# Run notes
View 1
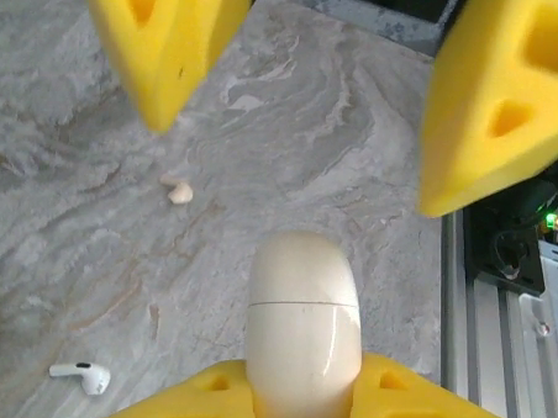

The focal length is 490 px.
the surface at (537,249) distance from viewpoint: 42.7 centimetres.
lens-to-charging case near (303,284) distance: 8.2 centimetres.
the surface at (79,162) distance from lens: 36.7 centimetres.
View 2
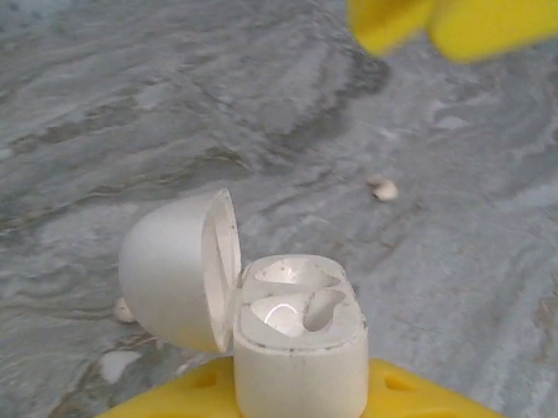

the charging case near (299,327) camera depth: 7.3 centimetres.
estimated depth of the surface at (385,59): 55.7 centimetres.
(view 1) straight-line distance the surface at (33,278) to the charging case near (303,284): 27.1 centimetres.
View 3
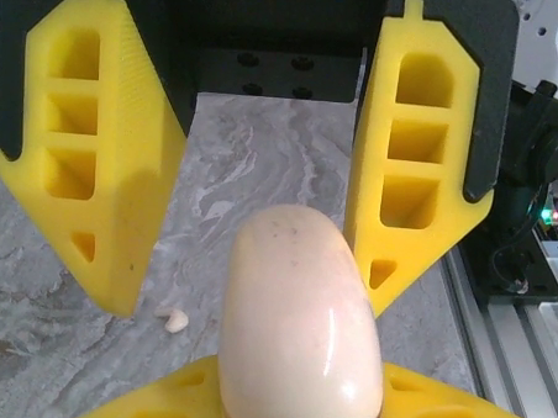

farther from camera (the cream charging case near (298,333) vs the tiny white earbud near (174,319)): The tiny white earbud.
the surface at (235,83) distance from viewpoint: 15.2 centimetres.
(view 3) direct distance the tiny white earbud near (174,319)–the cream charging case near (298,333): 32.5 centimetres.
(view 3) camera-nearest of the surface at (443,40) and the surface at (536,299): The surface at (443,40).
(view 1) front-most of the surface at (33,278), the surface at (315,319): The surface at (315,319).
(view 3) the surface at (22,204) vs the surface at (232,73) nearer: The surface at (22,204).
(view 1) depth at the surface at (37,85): 40.5 centimetres.
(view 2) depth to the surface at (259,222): 35.8 centimetres.
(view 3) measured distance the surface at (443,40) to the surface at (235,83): 7.7 centimetres.
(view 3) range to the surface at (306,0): 11.9 centimetres.
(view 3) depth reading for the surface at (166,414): 7.2 centimetres.
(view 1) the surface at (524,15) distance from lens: 7.1 centimetres.
